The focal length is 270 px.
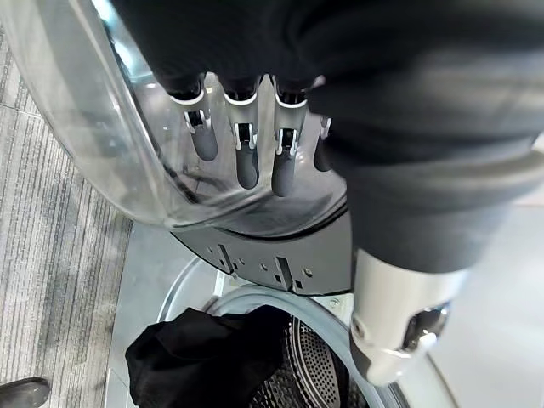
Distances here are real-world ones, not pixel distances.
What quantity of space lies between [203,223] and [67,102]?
0.14 meters

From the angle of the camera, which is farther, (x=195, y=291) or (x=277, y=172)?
(x=195, y=291)

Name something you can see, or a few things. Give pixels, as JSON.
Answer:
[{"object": "perforated steel drum", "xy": [310, 370]}]

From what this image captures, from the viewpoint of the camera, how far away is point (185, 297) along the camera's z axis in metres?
0.43

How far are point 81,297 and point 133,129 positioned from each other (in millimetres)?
465

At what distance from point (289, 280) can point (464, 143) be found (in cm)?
23.6

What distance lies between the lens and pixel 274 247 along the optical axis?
0.26 metres

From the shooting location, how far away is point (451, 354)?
0.728 feet

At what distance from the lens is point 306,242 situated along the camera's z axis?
231 millimetres

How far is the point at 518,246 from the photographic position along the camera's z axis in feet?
0.68

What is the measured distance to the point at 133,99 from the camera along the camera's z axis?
0.21 meters

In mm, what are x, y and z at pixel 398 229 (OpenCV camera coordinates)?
(29, 3, 66)

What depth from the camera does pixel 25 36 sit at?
0.19 m

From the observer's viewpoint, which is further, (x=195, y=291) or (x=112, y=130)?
(x=195, y=291)

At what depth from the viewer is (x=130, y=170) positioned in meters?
0.22

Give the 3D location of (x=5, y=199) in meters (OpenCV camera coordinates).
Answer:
(-0.440, -0.031, 0.419)

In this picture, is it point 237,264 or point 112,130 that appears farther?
point 237,264

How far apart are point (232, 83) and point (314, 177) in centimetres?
11.2
